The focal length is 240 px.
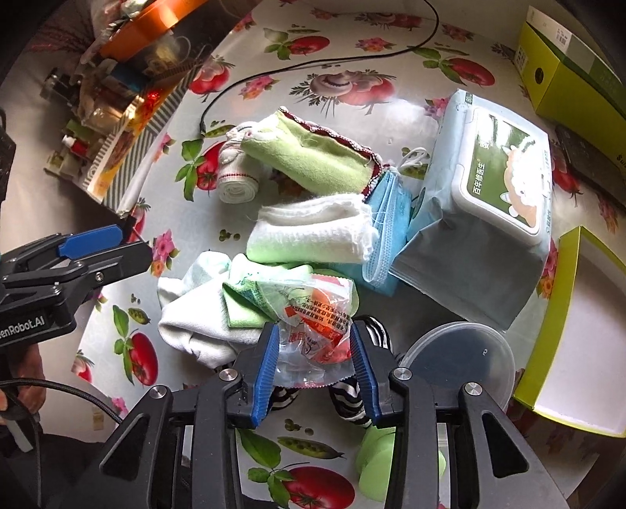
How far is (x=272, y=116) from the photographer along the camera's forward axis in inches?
6.94

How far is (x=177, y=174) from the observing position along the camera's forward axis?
0.865 feet

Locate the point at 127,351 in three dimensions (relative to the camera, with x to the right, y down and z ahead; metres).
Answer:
(-0.249, 0.115, 0.239)

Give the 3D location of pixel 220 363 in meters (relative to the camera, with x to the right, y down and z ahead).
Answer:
(-0.058, 0.061, 0.134)

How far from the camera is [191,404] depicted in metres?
0.061

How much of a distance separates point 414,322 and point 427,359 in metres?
0.061

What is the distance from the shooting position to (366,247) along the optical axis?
141 millimetres

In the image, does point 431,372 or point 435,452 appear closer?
point 435,452

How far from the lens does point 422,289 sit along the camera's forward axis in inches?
5.48

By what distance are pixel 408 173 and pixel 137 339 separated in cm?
35.4

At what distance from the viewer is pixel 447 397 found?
6.2 cm

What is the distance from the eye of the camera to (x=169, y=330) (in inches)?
4.97

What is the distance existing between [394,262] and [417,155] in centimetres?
11.2

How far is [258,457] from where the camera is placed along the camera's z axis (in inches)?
6.70

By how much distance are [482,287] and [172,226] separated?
30.2 centimetres

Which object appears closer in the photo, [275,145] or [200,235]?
[275,145]

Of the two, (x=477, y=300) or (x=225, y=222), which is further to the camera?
(x=225, y=222)

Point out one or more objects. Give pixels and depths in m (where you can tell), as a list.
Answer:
- green cloth (313, 161): 0.164 m
- crumpled clear plastic packet (313, 325)
- striped sock (348, 403): 0.140 m
- green round pot (384, 466): 0.094 m
- green sock (250, 302): 0.134 m
- bandage roll (235, 184): 0.188 m
